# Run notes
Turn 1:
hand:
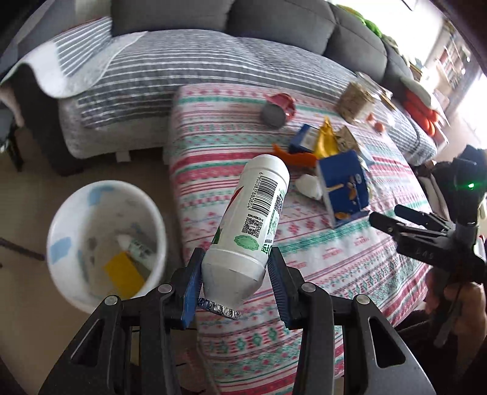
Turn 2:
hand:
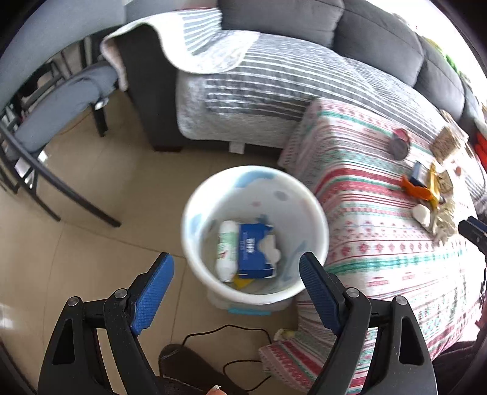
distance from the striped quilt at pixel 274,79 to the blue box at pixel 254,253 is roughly 403mm
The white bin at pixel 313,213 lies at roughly 248mm from the camera.
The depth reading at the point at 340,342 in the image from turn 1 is 163mm.
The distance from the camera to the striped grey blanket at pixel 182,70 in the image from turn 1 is 342mm.
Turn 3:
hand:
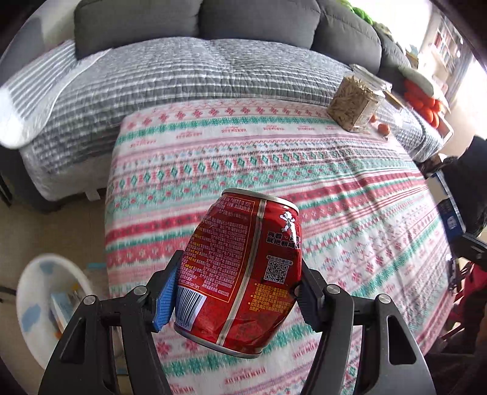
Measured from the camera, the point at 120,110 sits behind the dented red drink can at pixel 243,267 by 192mm.
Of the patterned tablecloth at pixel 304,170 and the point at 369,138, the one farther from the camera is the point at 369,138.
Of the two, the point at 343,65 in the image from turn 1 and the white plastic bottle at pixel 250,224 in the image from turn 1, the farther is the point at 343,65 in the image from turn 1.
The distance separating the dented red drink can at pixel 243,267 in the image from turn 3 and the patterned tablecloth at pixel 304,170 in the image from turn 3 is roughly 214mm.
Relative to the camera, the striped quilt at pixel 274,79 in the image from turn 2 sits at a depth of 378mm.
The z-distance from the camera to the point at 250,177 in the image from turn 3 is 238mm.
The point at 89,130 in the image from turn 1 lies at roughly 361mm from the camera.
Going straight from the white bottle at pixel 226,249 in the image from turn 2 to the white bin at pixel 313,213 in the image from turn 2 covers 168mm.
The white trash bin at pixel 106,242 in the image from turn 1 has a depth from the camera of 308mm.
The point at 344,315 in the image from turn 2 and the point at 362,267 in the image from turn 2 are 177mm apart.
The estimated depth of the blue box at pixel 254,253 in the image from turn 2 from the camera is 336mm.
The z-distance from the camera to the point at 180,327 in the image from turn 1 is 61mm.
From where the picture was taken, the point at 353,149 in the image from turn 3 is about 315mm away.
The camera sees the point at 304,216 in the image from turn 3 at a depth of 221mm.
